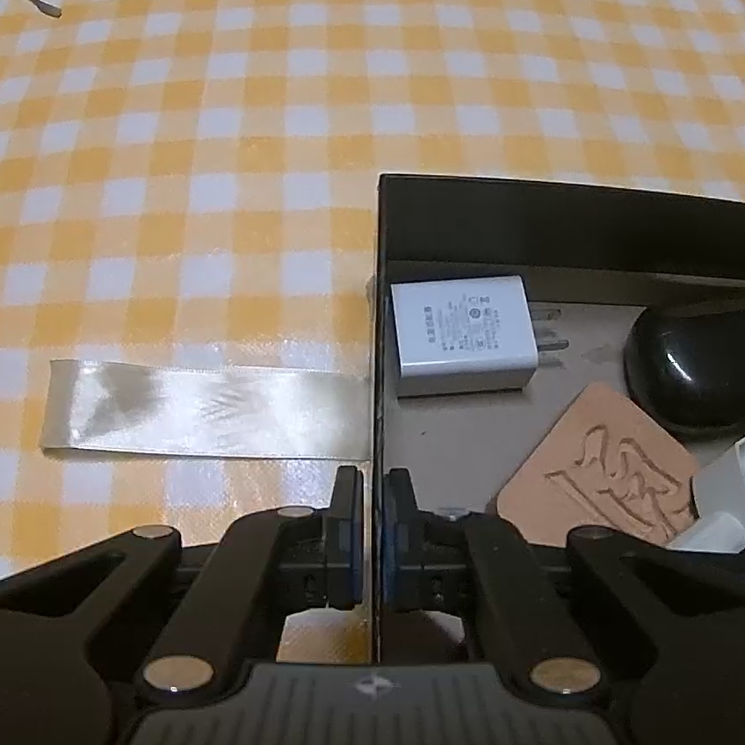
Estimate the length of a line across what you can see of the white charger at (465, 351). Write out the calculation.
Actual span: about 3.9 cm
Edges: (460, 279), (468, 392)
Apparent span = sqrt((468 - 460)^2 + (392 - 279)^2) = 113 px
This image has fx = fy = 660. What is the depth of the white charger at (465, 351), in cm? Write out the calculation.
Distance = focal length * actual span / apparent span = 660 * 3.9 / 113 = 22.8 cm
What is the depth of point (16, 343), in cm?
23.3
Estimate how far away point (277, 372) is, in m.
0.233
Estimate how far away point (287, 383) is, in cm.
23.1
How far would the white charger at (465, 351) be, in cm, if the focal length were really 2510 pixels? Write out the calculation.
Distance = focal length * actual span / apparent span = 2510 * 3.9 / 113 = 86.6 cm
